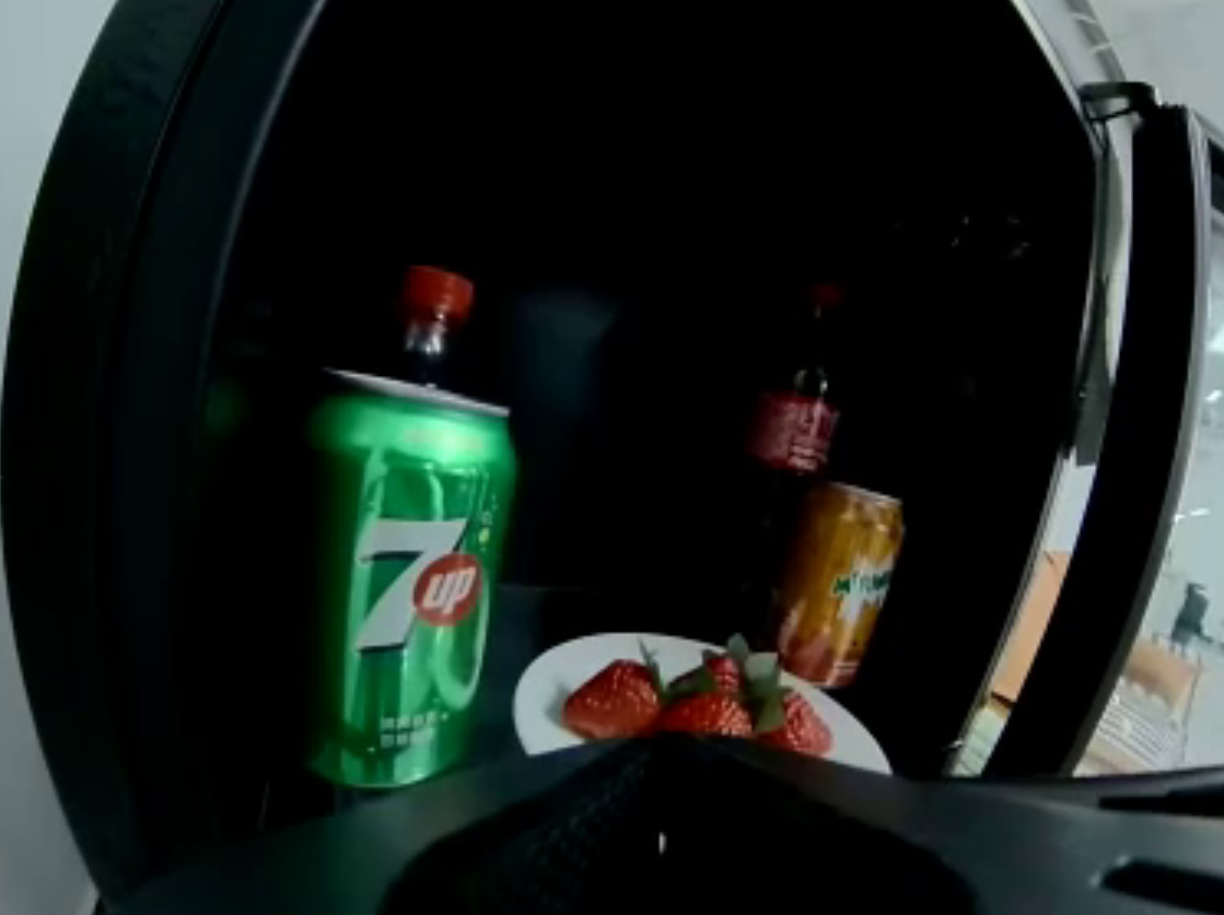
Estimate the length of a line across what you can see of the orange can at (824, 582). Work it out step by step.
Real size ≈ 5.5 cm
Endpoints: (786, 572), (884, 599)
Size in pixels = sqrt((884 - 786)^2 + (599 - 572)^2) = 102 px
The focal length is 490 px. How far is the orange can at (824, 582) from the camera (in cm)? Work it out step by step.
Distance from the camera = focal length * real size / size in pixels = 490 * 5.5 / 102 = 26.4 cm
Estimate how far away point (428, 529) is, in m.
0.11
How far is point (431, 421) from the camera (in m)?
0.11
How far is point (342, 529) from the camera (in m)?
0.10
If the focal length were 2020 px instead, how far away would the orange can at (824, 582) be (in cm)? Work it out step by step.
Distance from the camera = focal length * real size / size in pixels = 2020 * 5.5 / 102 = 108.9 cm
